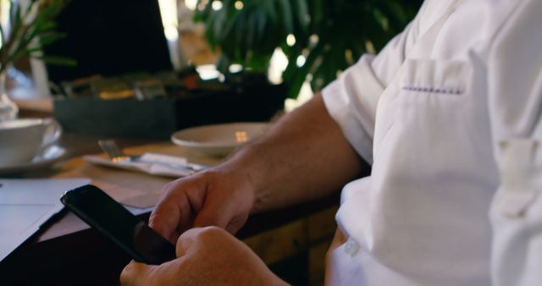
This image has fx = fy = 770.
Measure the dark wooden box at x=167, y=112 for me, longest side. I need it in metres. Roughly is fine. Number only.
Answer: 0.40
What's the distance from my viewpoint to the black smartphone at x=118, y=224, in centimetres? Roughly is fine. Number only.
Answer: 81
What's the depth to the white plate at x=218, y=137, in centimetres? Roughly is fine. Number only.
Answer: 125
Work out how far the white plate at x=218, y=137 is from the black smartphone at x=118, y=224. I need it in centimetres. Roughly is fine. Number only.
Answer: 46
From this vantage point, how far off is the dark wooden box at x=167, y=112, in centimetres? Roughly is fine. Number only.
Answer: 129
